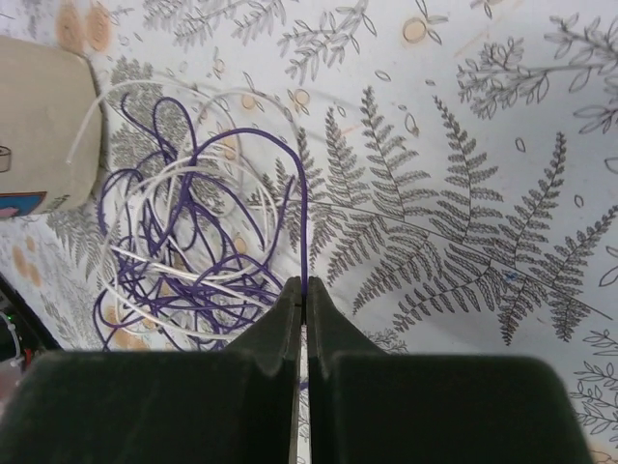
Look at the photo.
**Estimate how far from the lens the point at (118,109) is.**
The depth is 26.1 centimetres.

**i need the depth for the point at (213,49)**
Close to 19.9 centimetres.

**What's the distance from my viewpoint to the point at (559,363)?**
13.6 centimetres.

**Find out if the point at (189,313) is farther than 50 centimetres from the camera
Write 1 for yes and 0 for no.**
0

